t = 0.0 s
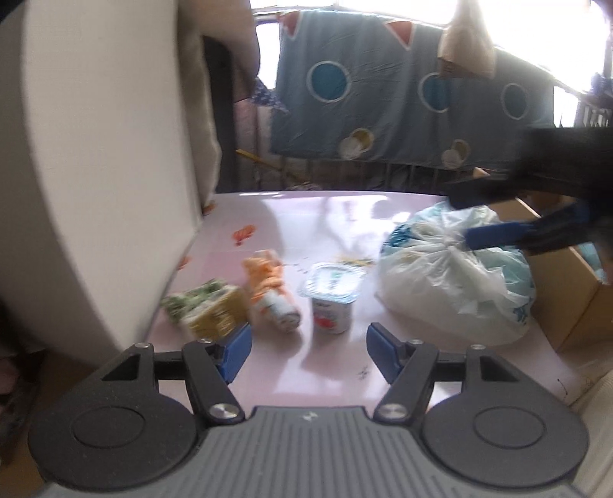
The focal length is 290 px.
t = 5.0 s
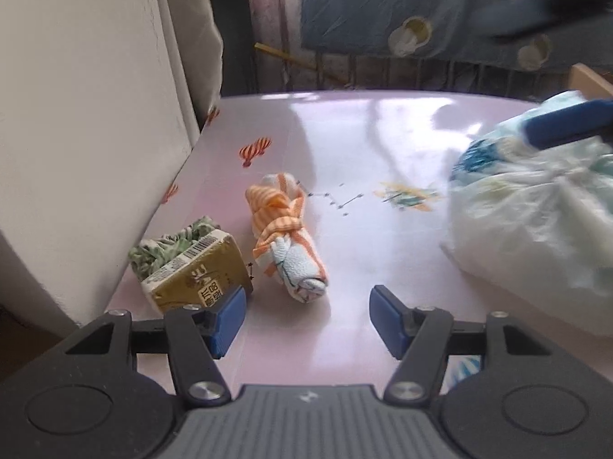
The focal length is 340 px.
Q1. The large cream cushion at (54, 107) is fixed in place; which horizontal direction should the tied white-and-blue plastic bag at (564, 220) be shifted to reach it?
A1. left

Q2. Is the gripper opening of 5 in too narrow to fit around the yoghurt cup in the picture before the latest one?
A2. no

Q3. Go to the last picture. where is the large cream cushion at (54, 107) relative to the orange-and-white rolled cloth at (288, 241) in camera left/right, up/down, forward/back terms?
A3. left 7.4 in / up 4.2 in / back 2.2 in

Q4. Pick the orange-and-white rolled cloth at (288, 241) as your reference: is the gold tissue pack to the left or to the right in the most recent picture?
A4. left

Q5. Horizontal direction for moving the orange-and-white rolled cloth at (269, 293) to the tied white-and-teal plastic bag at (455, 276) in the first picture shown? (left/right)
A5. right

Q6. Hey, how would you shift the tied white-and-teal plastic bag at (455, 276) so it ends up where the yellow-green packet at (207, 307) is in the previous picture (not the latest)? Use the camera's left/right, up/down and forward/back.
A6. left 11.1 in / down 1.3 in / back 0.8 in

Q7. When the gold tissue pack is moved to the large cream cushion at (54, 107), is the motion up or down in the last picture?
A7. up

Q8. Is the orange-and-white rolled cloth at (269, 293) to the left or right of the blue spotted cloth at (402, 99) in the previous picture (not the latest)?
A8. left

